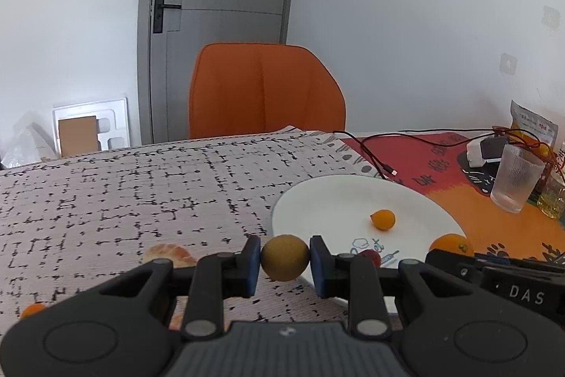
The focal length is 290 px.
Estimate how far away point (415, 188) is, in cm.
43.7
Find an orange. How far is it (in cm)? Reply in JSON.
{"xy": [384, 219], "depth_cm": 31.0}
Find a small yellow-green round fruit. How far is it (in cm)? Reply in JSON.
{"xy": [286, 253], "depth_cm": 13.1}
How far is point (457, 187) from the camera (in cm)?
45.8
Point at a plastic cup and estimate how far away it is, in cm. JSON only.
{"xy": [520, 171], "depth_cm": 36.9}
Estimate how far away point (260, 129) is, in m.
0.812
